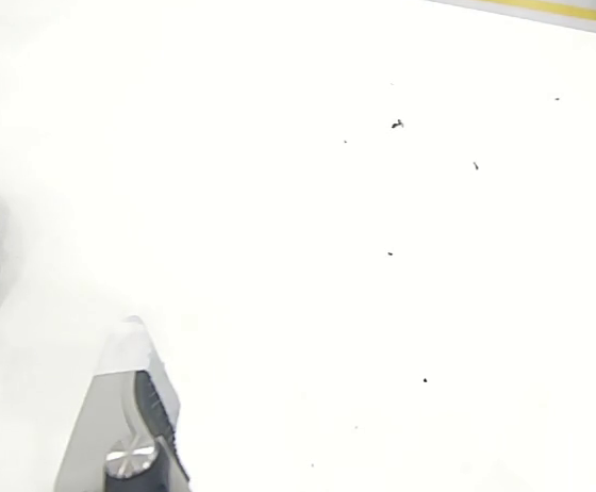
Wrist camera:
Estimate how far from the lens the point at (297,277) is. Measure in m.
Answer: 0.310 m.
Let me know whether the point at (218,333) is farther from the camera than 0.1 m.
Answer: Yes.
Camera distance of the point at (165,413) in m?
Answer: 0.102 m.
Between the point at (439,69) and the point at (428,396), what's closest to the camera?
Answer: The point at (428,396).
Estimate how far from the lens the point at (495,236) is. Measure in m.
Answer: 0.323 m.
